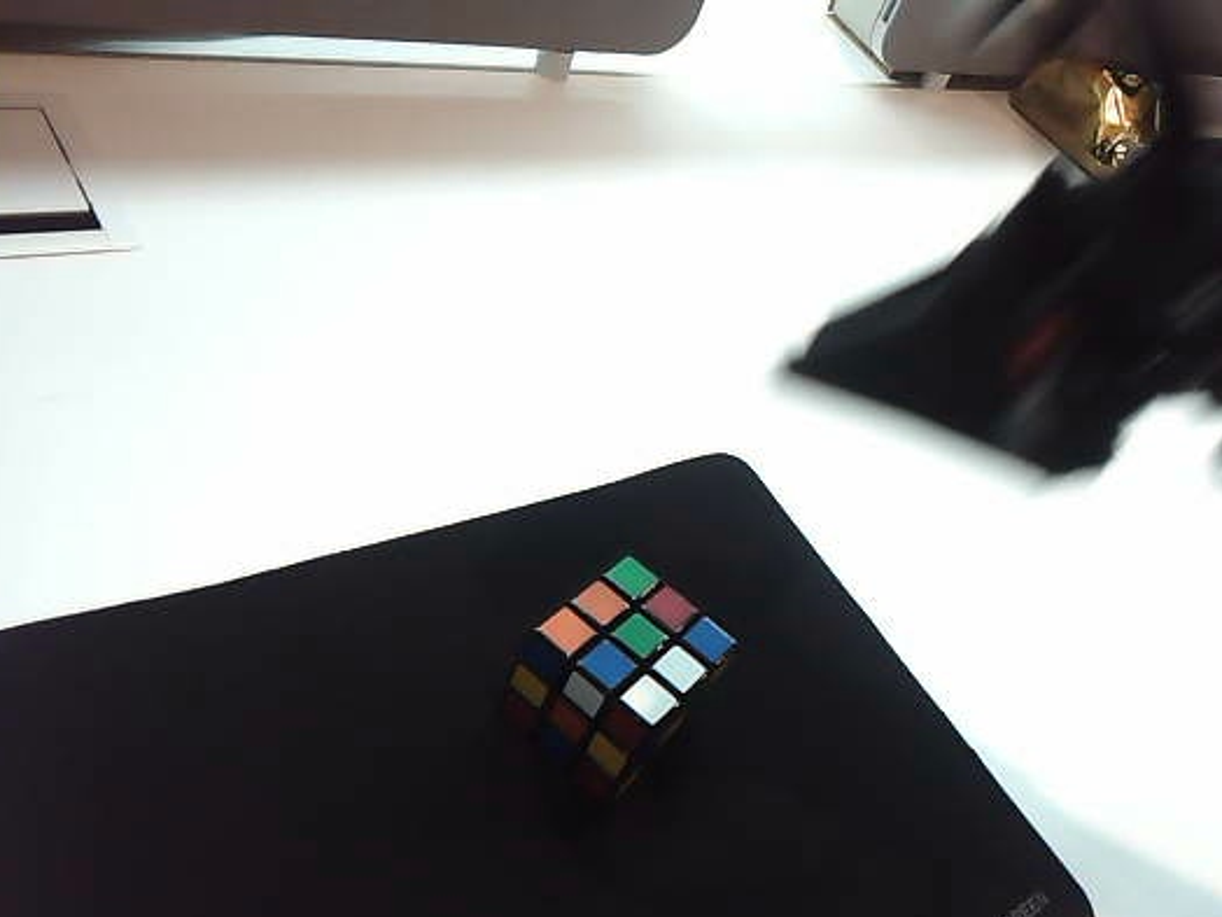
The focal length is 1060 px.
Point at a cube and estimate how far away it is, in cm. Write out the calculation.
Location: (605, 675)
Edges: (544, 752), (675, 591)
Size in pixels = √((675 − 544)² + (752 − 591)²) = 208 px
Real size ≈ 7.9 cm
Depth = focal length × real size / size in pixels = 1060 × 7.9 / 208 = 40.3 cm
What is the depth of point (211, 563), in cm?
40.8
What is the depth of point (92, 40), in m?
0.57
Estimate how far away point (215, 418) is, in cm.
45.0
